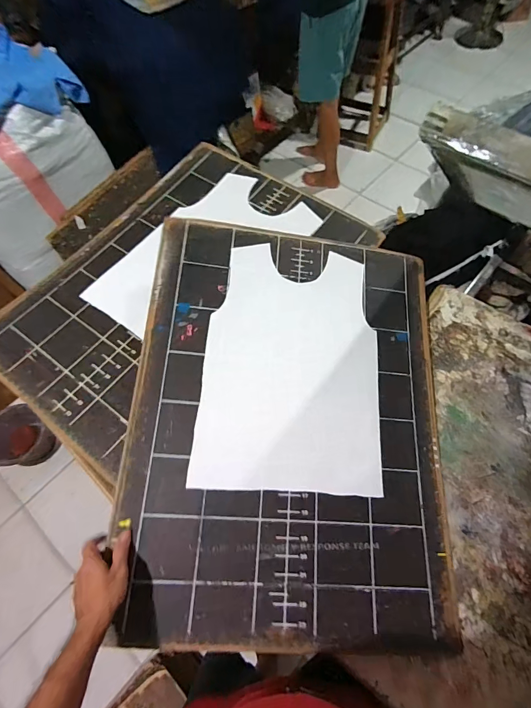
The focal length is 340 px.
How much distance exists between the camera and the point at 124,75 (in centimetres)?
166.5

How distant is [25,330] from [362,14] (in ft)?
6.172

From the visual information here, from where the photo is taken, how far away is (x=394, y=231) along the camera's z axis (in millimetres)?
1460

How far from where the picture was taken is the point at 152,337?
26.49 inches

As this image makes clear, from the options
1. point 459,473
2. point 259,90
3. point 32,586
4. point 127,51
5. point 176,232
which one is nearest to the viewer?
point 459,473

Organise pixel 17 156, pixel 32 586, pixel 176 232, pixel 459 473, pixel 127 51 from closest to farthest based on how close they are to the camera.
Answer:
pixel 459 473 < pixel 176 232 < pixel 17 156 < pixel 32 586 < pixel 127 51

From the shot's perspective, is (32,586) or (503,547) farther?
(32,586)

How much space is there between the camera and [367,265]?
2.598 ft

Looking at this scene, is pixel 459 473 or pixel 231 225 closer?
pixel 459 473

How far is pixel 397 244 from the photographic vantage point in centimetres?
146.4

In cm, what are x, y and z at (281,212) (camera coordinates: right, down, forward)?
(4.5, -34.5, 88.7)

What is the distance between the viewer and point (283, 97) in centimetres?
224.3

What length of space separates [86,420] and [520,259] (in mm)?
1112

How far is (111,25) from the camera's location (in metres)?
1.550

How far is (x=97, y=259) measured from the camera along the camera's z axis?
0.877 meters

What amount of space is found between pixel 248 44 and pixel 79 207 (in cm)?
136.8

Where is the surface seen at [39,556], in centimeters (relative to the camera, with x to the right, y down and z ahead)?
(-94.3, 85.8, 138.1)

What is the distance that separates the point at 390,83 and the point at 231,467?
8.807 ft

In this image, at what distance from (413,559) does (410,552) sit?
11 mm

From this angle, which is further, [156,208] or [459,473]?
[156,208]

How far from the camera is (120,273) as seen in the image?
2.811 ft

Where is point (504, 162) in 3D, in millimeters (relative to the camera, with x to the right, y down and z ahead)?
(285, -223, 414)

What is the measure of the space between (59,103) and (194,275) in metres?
0.962
